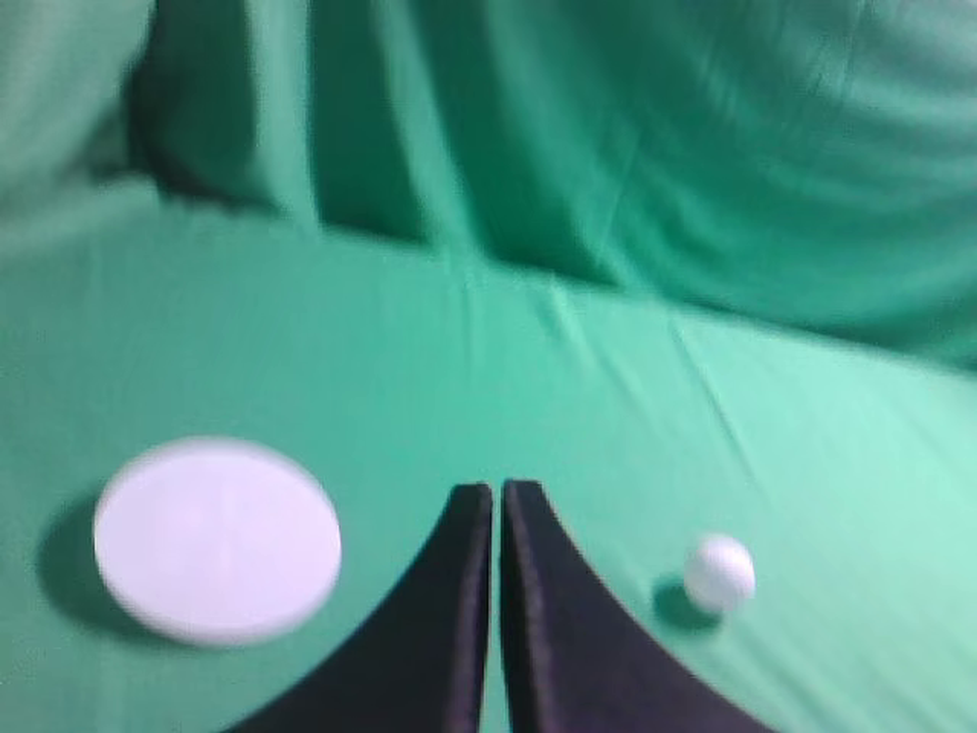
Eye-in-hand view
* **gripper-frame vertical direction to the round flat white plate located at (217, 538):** Down
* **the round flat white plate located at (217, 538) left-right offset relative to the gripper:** Left: 13.9 cm
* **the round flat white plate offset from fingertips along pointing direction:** 21.5 cm
